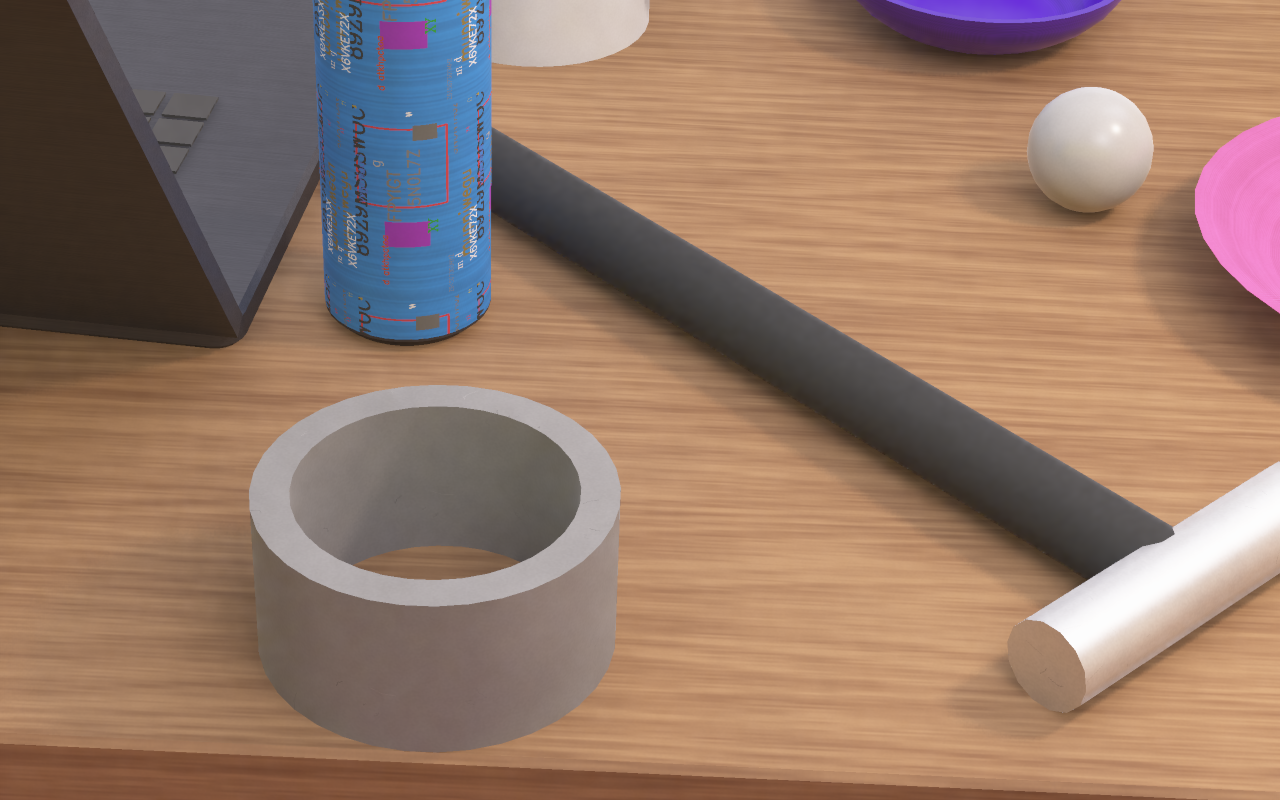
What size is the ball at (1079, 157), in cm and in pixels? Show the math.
True size ≈ 4.2 cm
Edges: (1039, 187), (1140, 112)
Size in the image = √((1140 - 1039)² + (187 - 112)²) = 126 px
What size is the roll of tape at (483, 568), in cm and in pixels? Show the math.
True size ≈ 9.4 cm
Edges: (253, 568), (617, 568)
Size in the image = 617 - 253 = 364 px
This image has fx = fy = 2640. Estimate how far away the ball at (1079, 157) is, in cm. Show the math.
Depth = focal length · true size / size in the image = 2640 · 4.2 / 126 = 88.0 cm
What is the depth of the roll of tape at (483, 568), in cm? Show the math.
Depth = focal length · true size / size in the image = 2640 · 9.4 / 364 = 68.2 cm
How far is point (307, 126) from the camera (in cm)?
92.1
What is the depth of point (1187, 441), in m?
0.80
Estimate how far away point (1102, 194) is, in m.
0.89
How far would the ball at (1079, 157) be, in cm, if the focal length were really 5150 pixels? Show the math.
Depth = focal length · true size / size in the image = 5150 · 4.2 / 126 = 171.7 cm
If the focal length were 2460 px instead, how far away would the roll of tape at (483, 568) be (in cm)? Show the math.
Depth = focal length · true size / size in the image = 2460 · 9.4 / 364 = 63.5 cm
